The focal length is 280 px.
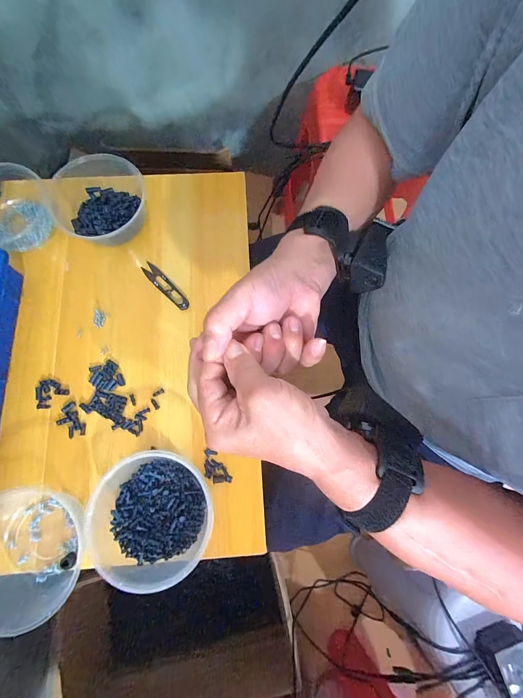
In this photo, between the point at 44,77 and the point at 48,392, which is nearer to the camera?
the point at 48,392

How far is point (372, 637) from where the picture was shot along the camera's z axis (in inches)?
31.02

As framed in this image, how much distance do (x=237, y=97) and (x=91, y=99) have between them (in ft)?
1.21

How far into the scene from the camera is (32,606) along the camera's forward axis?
0.32 metres

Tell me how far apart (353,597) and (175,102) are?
1460mm

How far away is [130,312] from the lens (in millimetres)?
429

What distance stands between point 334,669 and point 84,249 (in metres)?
1.15

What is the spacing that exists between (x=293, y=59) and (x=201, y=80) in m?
0.23

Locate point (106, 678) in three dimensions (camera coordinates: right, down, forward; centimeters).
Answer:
(-34.6, 73.5, 63.2)

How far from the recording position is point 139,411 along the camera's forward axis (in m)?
0.40

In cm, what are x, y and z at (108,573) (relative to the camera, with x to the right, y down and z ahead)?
(-17.0, 24.9, 31.5)

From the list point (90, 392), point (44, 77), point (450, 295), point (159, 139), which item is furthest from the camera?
point (159, 139)

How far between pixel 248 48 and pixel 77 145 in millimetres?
494

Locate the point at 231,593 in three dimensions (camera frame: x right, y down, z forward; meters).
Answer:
(-0.088, 0.716, 0.830)

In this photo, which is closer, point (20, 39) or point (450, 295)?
point (450, 295)

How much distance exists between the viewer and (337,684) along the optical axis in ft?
2.49

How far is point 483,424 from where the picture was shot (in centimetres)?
21.6

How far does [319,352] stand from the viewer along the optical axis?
233 millimetres

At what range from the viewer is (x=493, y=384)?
20.6 cm

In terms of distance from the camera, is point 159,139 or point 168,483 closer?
point 168,483

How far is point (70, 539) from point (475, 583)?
17.02 inches

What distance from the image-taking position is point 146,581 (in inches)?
12.41

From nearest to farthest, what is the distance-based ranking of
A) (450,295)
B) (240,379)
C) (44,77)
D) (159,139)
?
(240,379)
(450,295)
(44,77)
(159,139)
